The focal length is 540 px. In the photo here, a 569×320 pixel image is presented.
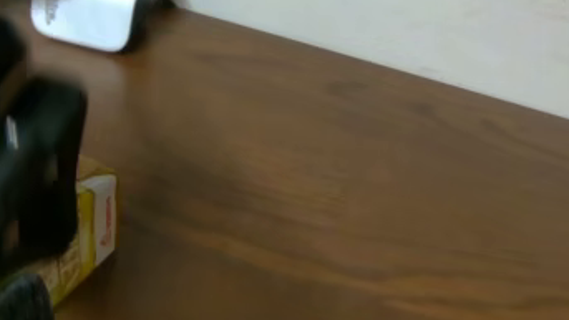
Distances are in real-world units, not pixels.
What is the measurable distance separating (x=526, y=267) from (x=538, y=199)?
9.8 centimetres

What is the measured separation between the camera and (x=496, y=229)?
408mm

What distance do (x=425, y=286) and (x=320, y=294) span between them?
0.238ft

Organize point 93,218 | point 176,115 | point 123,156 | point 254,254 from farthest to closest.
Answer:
point 176,115, point 123,156, point 254,254, point 93,218

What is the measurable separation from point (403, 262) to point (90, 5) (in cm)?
33.4

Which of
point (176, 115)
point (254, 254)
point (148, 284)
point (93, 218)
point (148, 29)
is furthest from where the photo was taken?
point (148, 29)

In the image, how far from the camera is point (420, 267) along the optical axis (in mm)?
355

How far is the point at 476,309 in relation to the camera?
33.6cm

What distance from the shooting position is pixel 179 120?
1.413 ft

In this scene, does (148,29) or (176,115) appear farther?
(148,29)

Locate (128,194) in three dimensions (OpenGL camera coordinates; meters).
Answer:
(-0.099, -0.021, -0.350)

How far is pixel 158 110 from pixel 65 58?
10.4cm

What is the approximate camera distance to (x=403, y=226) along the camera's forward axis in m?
0.386

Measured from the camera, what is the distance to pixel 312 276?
329 millimetres

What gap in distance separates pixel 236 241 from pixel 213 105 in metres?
0.158

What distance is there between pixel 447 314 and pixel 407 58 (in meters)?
0.350

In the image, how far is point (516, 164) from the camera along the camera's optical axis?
49.4 centimetres

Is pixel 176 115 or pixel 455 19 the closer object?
pixel 176 115

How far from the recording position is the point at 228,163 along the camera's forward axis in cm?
39.9

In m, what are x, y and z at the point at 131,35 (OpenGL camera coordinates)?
(-0.139, 0.114, -0.492)

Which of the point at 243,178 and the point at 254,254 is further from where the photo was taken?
the point at 243,178

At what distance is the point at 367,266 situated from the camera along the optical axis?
34.6cm

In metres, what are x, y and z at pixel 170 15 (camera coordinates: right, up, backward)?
(-0.125, 0.158, -0.585)
